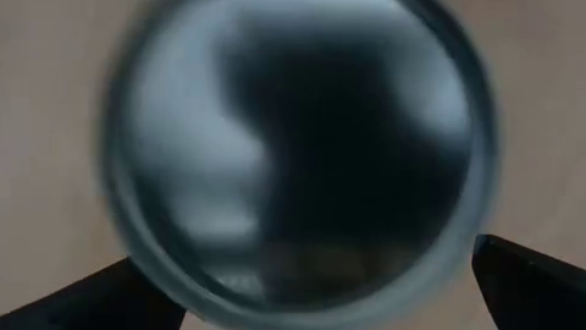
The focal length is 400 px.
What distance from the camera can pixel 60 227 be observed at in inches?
7.00

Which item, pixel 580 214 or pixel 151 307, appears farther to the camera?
pixel 580 214

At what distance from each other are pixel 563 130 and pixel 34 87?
0.742 feet

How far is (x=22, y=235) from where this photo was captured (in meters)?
0.18

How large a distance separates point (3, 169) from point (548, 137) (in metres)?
0.24

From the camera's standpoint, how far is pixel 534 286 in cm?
8.2

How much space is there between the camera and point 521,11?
161 mm

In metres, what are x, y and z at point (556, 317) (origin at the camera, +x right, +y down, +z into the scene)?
(0.053, 0.031, 0.076)

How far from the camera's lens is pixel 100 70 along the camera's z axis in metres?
0.16

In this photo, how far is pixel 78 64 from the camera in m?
0.16

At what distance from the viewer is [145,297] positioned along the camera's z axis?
7.6 cm

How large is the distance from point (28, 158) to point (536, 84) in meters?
0.22

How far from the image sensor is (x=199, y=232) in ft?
0.24

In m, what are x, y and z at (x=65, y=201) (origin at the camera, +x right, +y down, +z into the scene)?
(-0.100, 0.016, 0.175)

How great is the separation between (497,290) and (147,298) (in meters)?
0.08

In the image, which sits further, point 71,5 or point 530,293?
point 71,5

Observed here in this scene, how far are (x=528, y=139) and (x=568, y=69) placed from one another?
33 millimetres

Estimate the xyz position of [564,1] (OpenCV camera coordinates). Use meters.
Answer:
(0.111, -0.067, 0.160)

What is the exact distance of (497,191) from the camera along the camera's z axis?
0.18m

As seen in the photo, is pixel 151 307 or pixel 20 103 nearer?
pixel 151 307

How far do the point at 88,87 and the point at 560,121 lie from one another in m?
0.20
